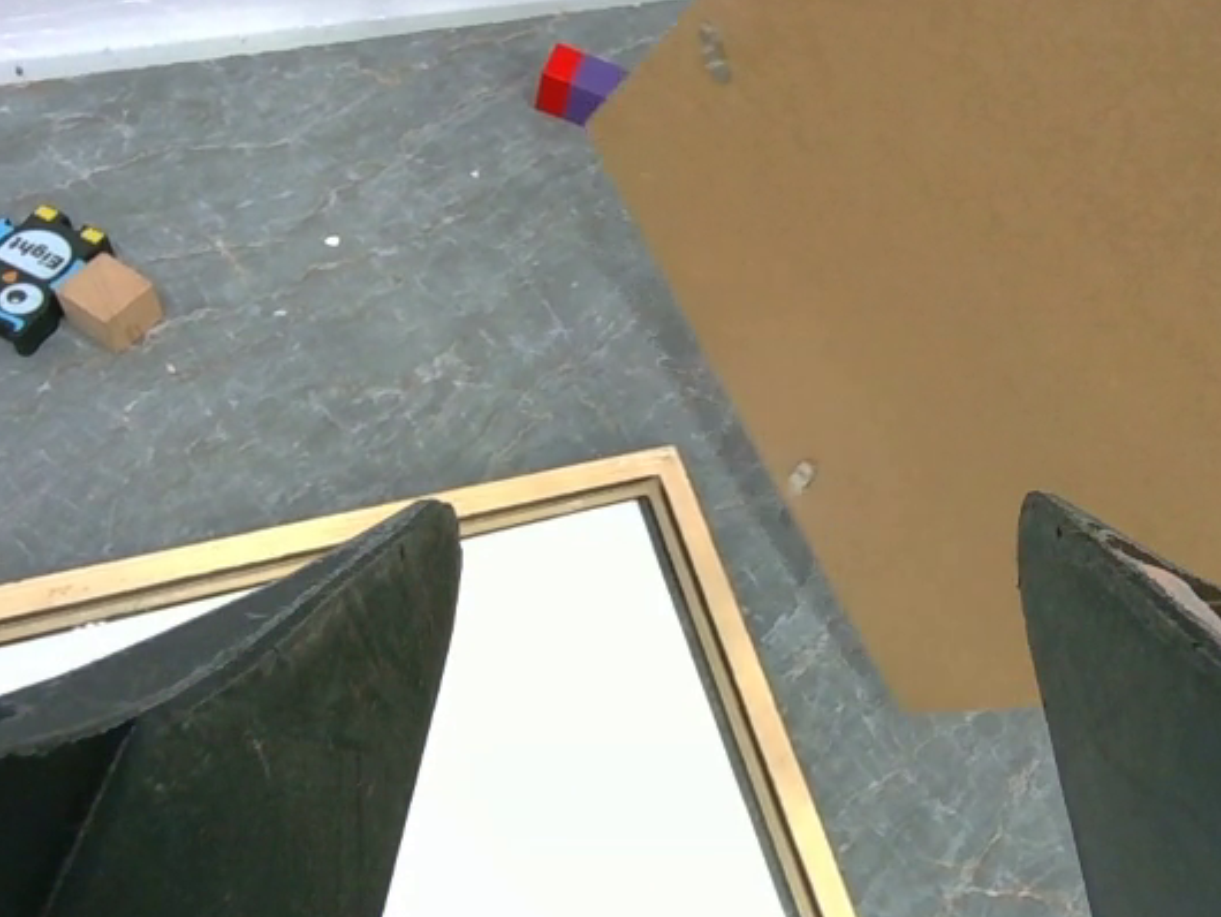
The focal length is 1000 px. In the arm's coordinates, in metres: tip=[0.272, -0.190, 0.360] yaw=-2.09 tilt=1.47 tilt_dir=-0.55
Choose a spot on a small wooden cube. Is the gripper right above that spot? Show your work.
Small wooden cube: at (111, 302)
Spot straight below the gripper: (508, 869)
Error right in the picture ≈ -0.218 m
Error up in the picture ≈ 0.231 m
Picture right, in the arm's axes = (cos(yaw), sin(yaw)) = (cos(-2.09), sin(-2.09)) = (-0.496, -0.868)
Picture up, in the arm's axes = (-sin(yaw), cos(yaw)) = (0.868, -0.496)
Move = error right × picture right + error up × picture up = -0.218 × (-0.496, -0.868) + 0.231 × (0.868, -0.496) = (0.309, 0.075) m
New position = tip + move = (0.272, -0.190) + (0.309, 0.075) = (0.581, -0.115) m
Length of the move = √(0.309² + 0.075²) = 0.318 m
Lined up (within 0.02 m)? 0.318 ≥ 0.02, so no
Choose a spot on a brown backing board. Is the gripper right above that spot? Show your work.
Brown backing board: at (1162, 176)
Spot straight below the gripper: (508, 869)
Error right in the picture ≈ 0.134 m
Error up in the picture ≈ 0.140 m
Picture right, in the arm's axes = (cos(yaw), sin(yaw)) = (cos(-2.09), sin(-2.09)) = (-0.496, -0.868)
Picture up, in the arm's axes = (-sin(yaw), cos(yaw)) = (0.868, -0.496)
Move = error right × picture right + error up × picture up = 0.134 × (-0.496, -0.868) + 0.140 × (0.868, -0.496) = (0.055, -0.186) m
New position = tip + move = (0.272, -0.190) + (0.055, -0.186) = (0.327, -0.376) m
Length of the move = √(0.055² + (-0.186)²) = 0.194 m
Lined up (within 0.02 m)? 0.194 ≥ 0.02, so no
